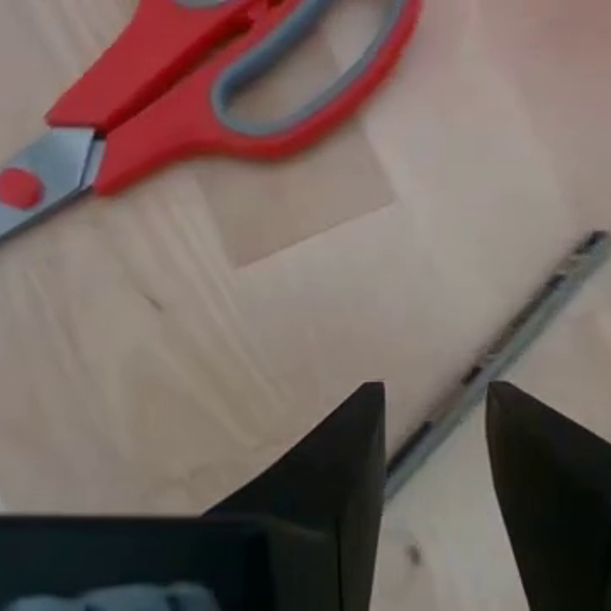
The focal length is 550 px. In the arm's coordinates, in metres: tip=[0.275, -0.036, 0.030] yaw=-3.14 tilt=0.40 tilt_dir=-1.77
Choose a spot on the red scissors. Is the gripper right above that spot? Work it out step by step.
Red scissors: at (175, 102)
Spot straight below the gripper: (405, 381)
Offset right in the image ≈ -0.060 m
Offset up in the image ≈ 0.071 m
Image right, in the arm's axes = (cos(yaw), sin(yaw)) = (cos(-3.14), sin(-3.14)) = (-1.000, -0.002)
Image up, in the arm's axes = (-sin(yaw), cos(yaw)) = (0.002, -1.000)
Move = offset right * image right + offset up * image up = -0.060 * (-1.000, -0.002) + 0.071 * (0.002, -1.000) = (0.060, -0.071) m
Goal = tip + move = (0.275, -0.036) + (0.060, -0.071) = (0.335, -0.107) m
Length of the move = sqrt(0.060^2 + (-0.071)^2) = 0.093 m
Lined up (within 0.02 m)? 0.093 >= 0.02, so no
